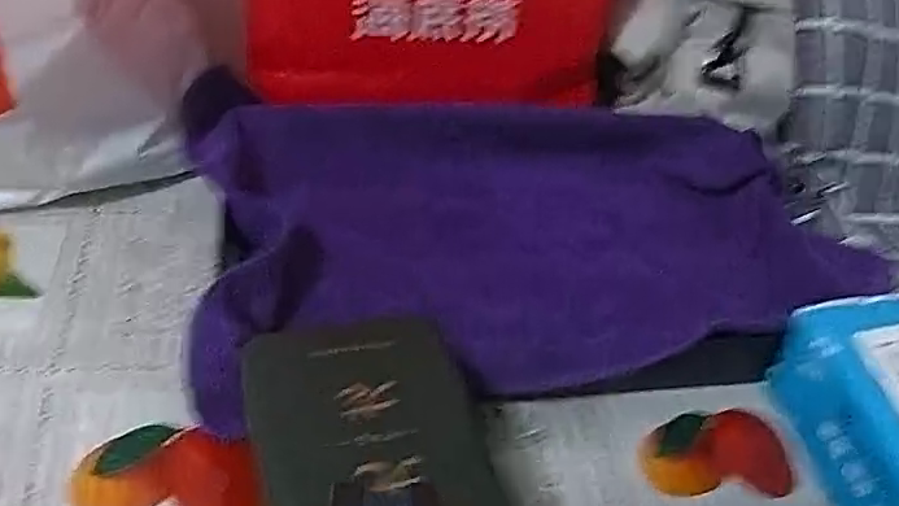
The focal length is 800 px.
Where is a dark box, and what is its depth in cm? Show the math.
Location: (372, 441)
Endpoints: (257, 472), (486, 429)
Size in pixels = √((486 − 257)² + (472 − 429)²) = 233 px
Physical size ≈ 7.8 cm
Distance = focal length × physical size ÷ size in pixels = 800 × 7.8 ÷ 233 = 26.8 cm
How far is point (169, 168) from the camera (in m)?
0.455
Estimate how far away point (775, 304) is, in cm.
41.0
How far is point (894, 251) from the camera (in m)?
0.445
